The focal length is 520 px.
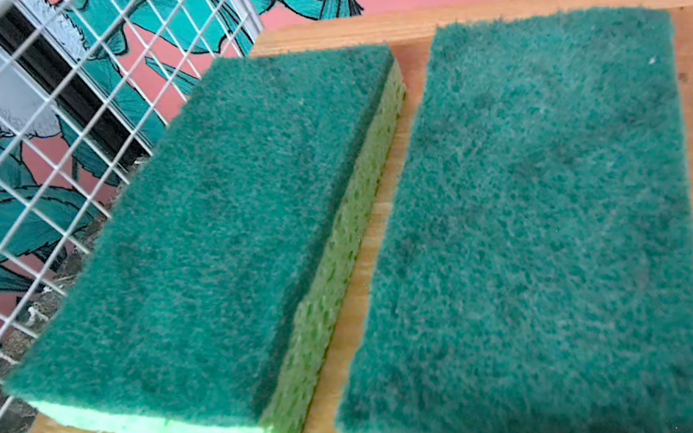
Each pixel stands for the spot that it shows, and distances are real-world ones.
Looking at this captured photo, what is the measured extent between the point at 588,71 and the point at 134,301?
0.418 ft

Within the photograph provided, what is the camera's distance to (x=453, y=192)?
122mm

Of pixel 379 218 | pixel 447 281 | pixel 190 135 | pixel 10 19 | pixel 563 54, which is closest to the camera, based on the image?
pixel 447 281

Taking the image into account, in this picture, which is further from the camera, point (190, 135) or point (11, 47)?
point (11, 47)

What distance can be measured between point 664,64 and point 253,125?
119 mm

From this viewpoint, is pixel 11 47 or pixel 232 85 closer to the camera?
pixel 232 85

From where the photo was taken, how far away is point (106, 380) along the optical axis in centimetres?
13.5

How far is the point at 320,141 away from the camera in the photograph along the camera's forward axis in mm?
153

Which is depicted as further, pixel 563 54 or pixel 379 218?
pixel 379 218

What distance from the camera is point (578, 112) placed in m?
0.121

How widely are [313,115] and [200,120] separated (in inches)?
1.60

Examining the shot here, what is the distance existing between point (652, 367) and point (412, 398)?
4.4 centimetres

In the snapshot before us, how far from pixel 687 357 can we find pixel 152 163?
0.153 meters

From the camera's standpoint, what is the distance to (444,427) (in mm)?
94

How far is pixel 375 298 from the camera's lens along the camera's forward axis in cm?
11.5

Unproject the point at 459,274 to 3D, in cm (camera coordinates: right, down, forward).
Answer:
(2.4, 1.2, 10.9)

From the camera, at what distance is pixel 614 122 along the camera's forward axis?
11.4 centimetres

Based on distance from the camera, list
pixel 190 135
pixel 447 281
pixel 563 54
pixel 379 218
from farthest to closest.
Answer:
pixel 190 135 → pixel 379 218 → pixel 563 54 → pixel 447 281

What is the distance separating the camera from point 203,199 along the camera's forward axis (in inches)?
6.17

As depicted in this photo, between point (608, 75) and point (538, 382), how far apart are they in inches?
3.04

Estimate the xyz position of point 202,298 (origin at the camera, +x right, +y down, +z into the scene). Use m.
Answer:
(-0.032, 0.018, 0.135)

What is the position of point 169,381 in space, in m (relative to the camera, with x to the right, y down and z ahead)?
(-0.037, 0.033, 0.126)

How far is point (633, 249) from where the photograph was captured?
0.313 feet
